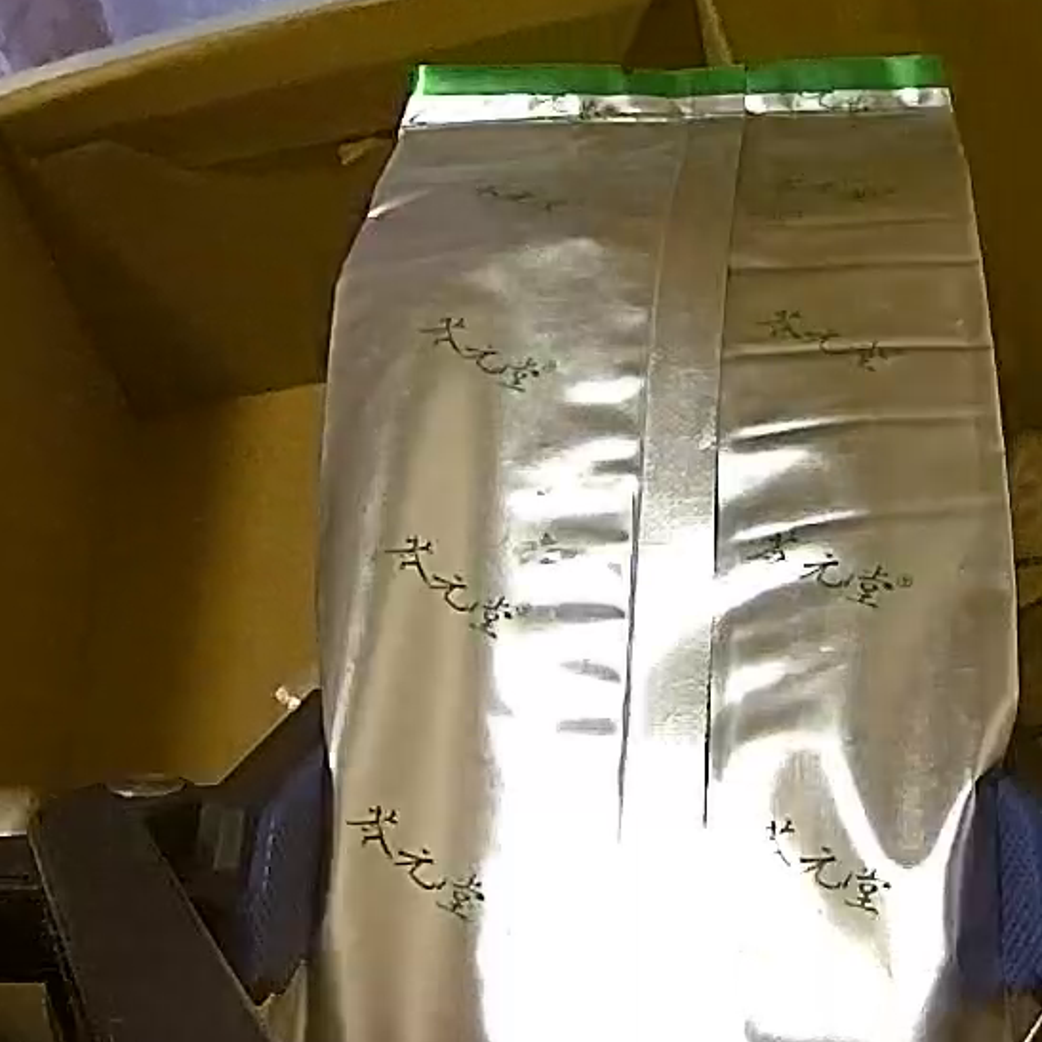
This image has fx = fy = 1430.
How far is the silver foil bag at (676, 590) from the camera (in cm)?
13.0
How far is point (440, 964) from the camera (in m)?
0.107
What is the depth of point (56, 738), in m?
0.348
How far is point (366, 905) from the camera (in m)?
0.109
